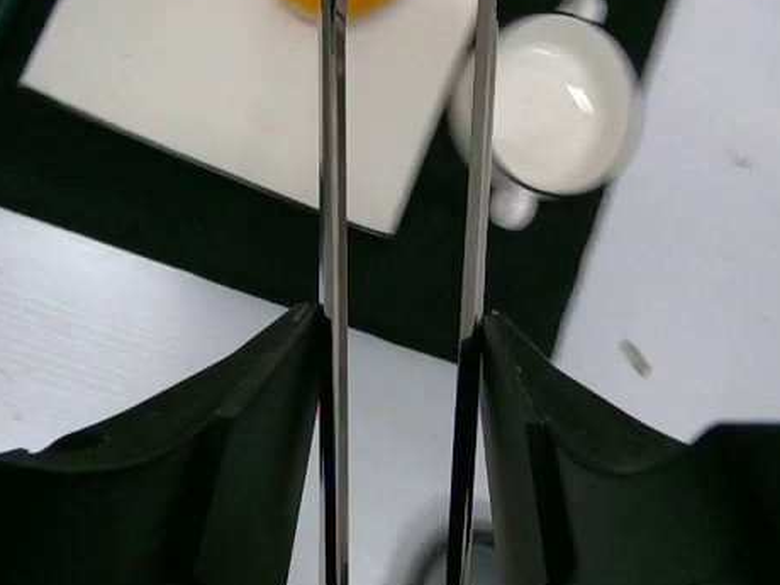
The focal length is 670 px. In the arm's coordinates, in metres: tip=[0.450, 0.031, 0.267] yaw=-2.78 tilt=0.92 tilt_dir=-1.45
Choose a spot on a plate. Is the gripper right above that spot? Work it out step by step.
Plate: pixel (170, 44)
Where the gripper would land: (286, 277)
Gap right in the image ≈ -0.064 m
Gap up in the image ≈ 0.125 m
Image right, in the arm's axes = (cos(yaw), sin(yaw)) = (cos(-2.78), sin(-2.78)) = (-0.935, -0.354)
Image up, in the arm's axes = (-sin(yaw), cos(yaw)) = (0.354, -0.935)
Move = gap right · image right + gap up · image up = -0.064 · (-0.935, -0.354) + 0.125 · (0.354, -0.935) = (0.104, -0.094) m
Target = tip + move = (0.450, 0.031) + (0.104, -0.094) = (0.554, -0.063) m
Length of the move = √(0.104² + (-0.094)²) = 0.140 m
Lined up (within 0.02 m)? 0.140 ≥ 0.02, so no
